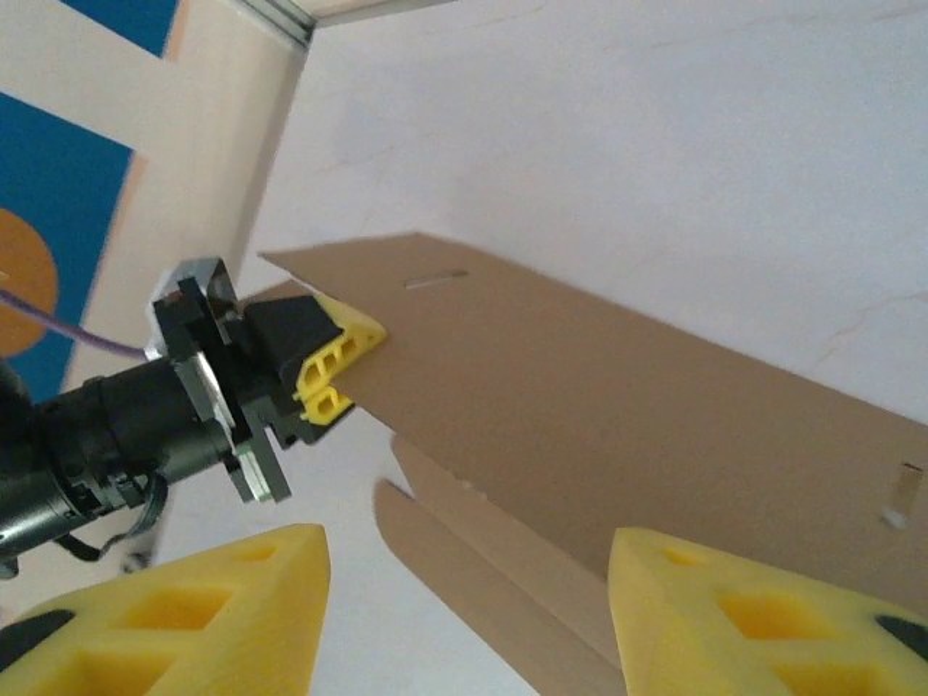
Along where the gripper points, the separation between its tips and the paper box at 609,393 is sixteen centimetres.
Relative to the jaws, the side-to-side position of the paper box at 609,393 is seven centimetres right.
